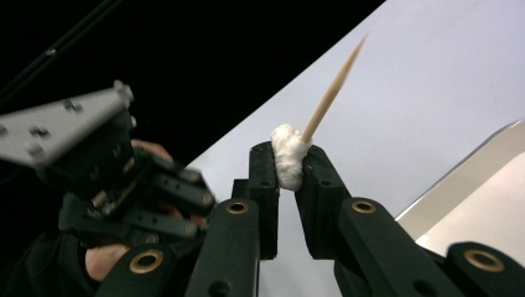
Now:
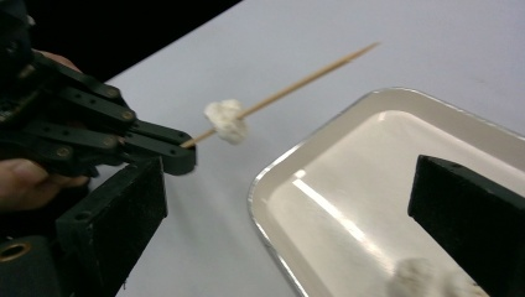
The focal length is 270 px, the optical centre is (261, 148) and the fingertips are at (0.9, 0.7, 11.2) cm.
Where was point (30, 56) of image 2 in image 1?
[131, 152]
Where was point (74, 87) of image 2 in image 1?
[164, 173]
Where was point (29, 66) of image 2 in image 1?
[131, 159]
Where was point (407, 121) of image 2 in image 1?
out of view
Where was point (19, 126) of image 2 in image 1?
[119, 217]
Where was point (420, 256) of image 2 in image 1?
out of view
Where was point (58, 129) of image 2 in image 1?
[149, 217]
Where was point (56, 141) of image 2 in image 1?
[146, 230]
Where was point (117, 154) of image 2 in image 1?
[197, 238]
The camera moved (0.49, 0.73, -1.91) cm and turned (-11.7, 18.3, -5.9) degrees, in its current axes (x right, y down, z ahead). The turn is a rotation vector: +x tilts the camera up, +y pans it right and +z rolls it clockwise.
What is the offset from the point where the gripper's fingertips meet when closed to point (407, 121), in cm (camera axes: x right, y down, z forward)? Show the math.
Same point in image 1: out of view, so can't triangulate
Depth ≈ 20.1 cm
Right of the camera = (x − centre x) × depth / focal length = (407 − 261) × 20.1 / 270 = 10.9 cm
Down from the camera = (y − centre y) × depth / focal length = (121 − 148) × 20.1 / 270 = -2.0 cm
Offset = (right, down, depth) − fingertips = (10.9, -2.0, 20.1) − (0.9, 0.7, 11.2) = (10.0, -2.7, 8.9) cm
Would the fingertips close on that exact spot? no
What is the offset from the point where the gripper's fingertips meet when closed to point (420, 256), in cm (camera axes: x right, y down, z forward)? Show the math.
Same point in image 1: out of view, so can't triangulate
Depth ≈ 14.4 cm
Right of the camera = (x − centre x) × depth / focal length = (420 − 261) × 14.4 / 270 = 8.5 cm
Down from the camera = (y − centre y) × depth / focal length = (256 − 148) × 14.4 / 270 = 5.8 cm
Offset = (right, down, depth) − fingertips = (8.5, 5.8, 14.4) − (0.9, 0.7, 11.2) = (7.6, 5.1, 3.2) cm
Would the fingertips close on that exact spot? no
